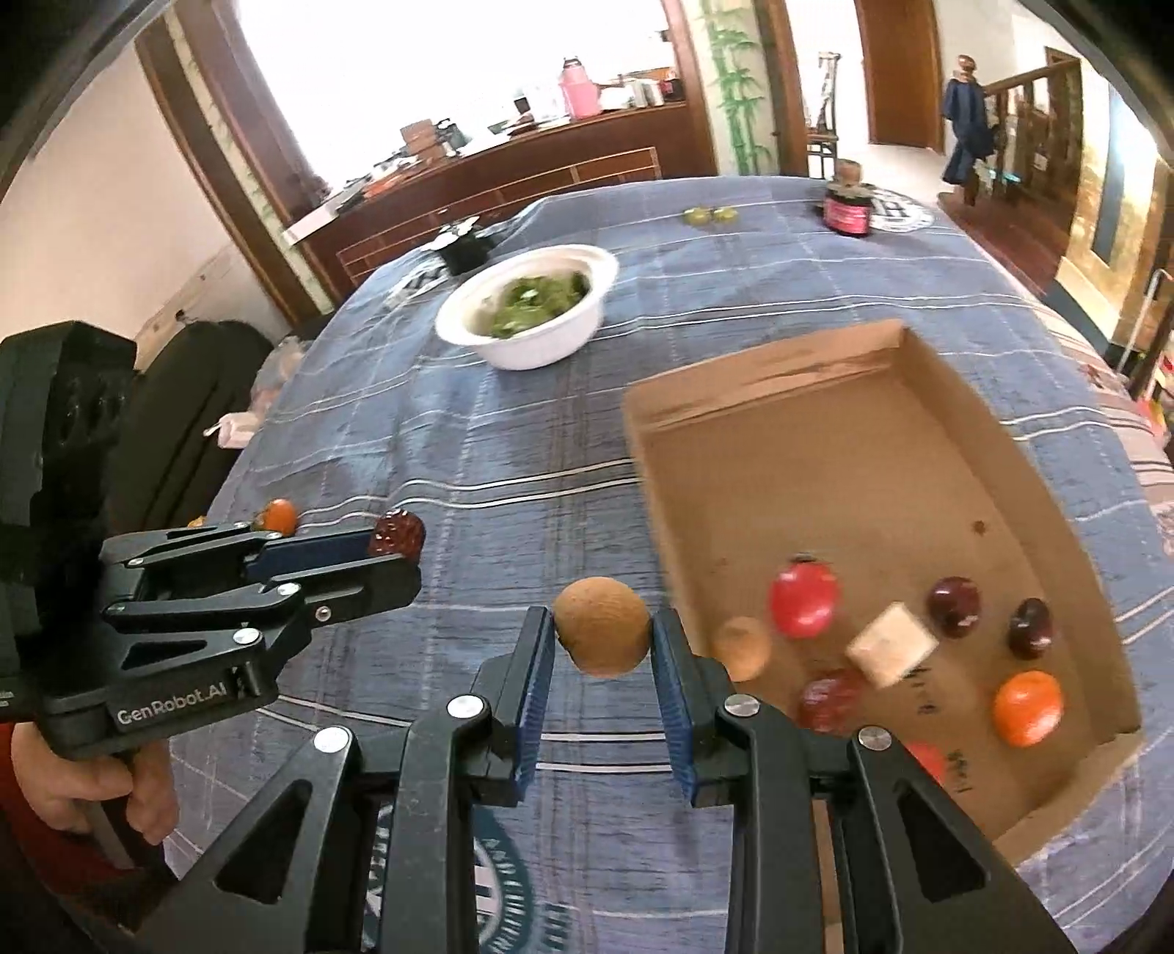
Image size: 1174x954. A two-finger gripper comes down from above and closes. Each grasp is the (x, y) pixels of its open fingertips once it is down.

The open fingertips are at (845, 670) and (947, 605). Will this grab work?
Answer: No

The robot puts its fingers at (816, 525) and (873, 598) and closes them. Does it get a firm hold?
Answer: No

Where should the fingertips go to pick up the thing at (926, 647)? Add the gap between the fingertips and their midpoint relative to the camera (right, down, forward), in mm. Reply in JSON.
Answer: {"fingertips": [[846, 602], [910, 710]], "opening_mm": 62, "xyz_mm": [127, 68, 167]}

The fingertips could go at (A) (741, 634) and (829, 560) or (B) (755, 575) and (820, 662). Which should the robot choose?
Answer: B

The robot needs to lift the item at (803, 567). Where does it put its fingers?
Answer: [[752, 594], [843, 597]]

